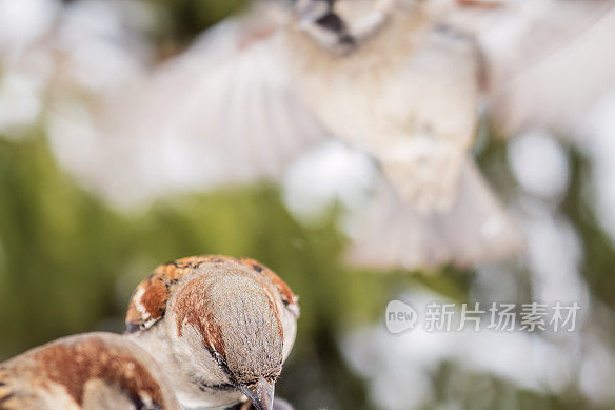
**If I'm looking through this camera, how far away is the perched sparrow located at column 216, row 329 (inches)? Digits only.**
11.4

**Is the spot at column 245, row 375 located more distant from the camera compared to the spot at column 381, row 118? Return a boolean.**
False

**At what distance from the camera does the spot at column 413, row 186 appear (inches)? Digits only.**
13.9

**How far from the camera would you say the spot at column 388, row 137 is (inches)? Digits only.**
13.3

